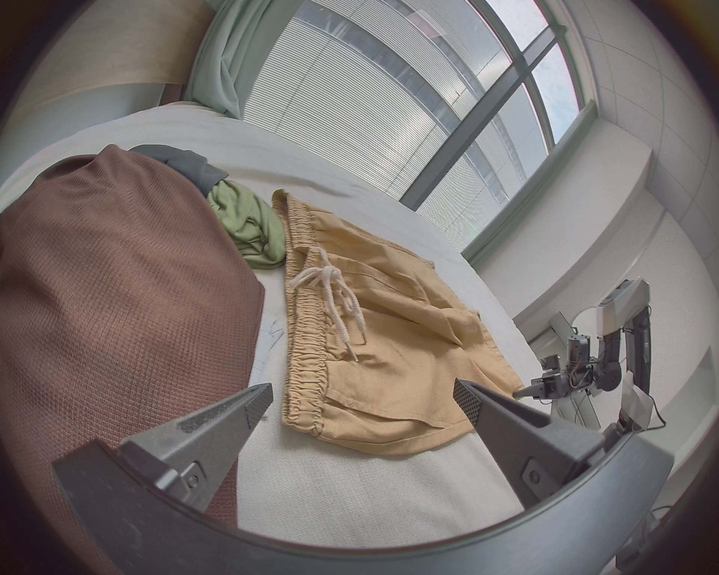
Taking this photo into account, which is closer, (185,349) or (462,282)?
(185,349)

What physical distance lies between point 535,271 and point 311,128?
218.5 cm

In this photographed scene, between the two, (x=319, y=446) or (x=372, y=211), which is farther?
(x=372, y=211)

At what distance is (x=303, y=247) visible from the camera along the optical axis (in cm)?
21.5

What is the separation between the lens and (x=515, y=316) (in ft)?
5.26

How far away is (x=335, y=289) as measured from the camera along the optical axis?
0.21m

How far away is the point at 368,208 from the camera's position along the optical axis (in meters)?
0.62

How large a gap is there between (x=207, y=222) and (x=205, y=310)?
0.327 ft

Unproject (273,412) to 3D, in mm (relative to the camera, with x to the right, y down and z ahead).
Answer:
(-64, 91, 120)

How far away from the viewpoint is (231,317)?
0.417 feet

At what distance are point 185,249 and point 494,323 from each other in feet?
2.64

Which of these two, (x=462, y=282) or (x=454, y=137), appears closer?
(x=462, y=282)

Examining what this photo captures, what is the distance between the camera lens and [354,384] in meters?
0.16

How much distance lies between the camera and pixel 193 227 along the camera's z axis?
13.9cm

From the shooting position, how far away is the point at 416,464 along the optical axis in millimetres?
143

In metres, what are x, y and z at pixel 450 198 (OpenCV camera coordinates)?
(0.760, -0.754, 1.453)

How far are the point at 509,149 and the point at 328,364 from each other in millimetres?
2105

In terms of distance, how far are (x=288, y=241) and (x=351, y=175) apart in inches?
34.02

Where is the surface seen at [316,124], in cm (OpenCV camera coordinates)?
(-23.7, -89.8, 85.7)

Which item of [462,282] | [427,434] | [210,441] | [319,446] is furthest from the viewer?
[462,282]

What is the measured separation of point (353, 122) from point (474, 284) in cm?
110.5

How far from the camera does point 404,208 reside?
1.15 meters

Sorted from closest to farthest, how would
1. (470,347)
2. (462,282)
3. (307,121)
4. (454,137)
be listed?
(470,347) → (462,282) → (307,121) → (454,137)
